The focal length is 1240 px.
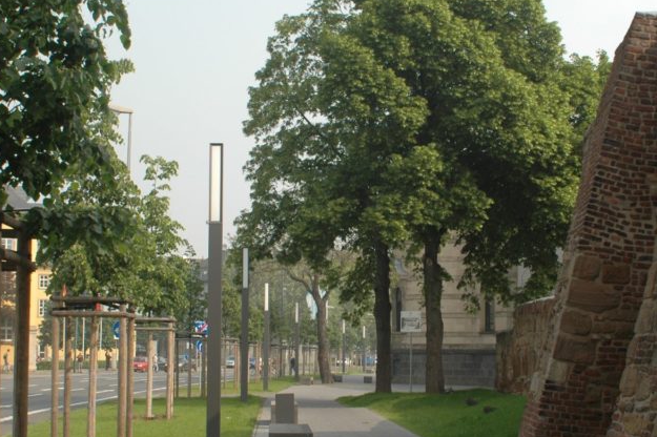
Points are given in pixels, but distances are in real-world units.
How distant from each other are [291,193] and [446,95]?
6.02m

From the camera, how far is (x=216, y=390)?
19.7m

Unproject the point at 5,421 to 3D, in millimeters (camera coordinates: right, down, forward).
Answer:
(-7012, 4420, 26984)

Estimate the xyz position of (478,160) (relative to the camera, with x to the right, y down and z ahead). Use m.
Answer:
(4.19, -1.63, 34.70)

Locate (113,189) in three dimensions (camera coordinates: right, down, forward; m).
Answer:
(-1.43, -0.19, 8.28)

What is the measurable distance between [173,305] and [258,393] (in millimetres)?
19599

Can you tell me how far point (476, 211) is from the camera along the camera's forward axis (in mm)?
32981

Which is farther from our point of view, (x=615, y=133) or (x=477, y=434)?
(x=477, y=434)

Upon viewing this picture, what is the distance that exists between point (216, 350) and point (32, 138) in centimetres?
1359

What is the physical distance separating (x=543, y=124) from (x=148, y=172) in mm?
11011

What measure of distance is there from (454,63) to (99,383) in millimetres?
31557

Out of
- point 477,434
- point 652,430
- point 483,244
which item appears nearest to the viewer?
point 652,430

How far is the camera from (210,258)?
20335 mm

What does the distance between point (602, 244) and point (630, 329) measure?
3.58ft

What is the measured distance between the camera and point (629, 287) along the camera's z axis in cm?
1493

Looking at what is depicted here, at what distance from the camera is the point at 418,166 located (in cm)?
3236

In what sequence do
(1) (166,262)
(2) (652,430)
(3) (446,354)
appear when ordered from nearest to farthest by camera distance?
(2) (652,430)
(1) (166,262)
(3) (446,354)

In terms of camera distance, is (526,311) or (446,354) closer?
(526,311)

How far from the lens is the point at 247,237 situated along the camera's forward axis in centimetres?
3808

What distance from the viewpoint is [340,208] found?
33.5m

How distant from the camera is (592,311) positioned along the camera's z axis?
14931 mm

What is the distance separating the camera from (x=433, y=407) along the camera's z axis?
103 feet

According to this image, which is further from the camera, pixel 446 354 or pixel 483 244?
pixel 446 354
